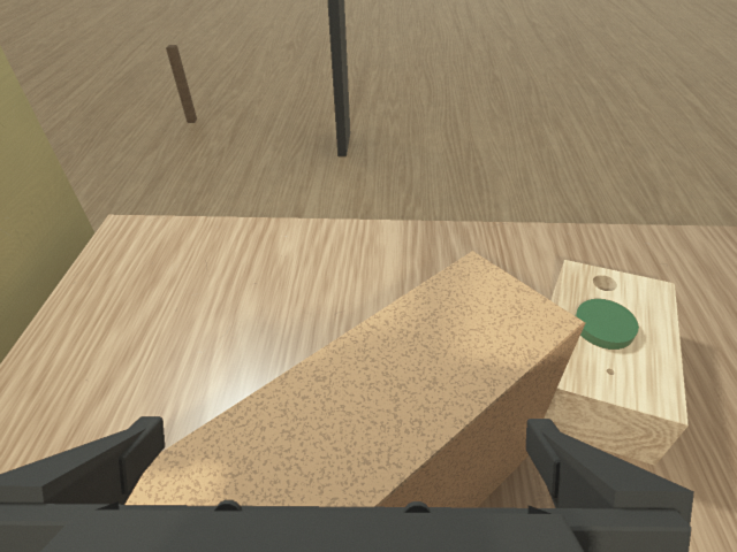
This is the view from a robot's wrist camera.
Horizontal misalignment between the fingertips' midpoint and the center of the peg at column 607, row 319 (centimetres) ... 23.2 centimeters
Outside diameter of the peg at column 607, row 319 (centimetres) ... 4.1 centimeters
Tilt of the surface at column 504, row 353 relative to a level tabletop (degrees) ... 0°
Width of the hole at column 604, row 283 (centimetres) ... 1.8 centimeters
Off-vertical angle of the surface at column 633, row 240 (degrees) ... 90°
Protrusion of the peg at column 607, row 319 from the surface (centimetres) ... 0.8 centimeters
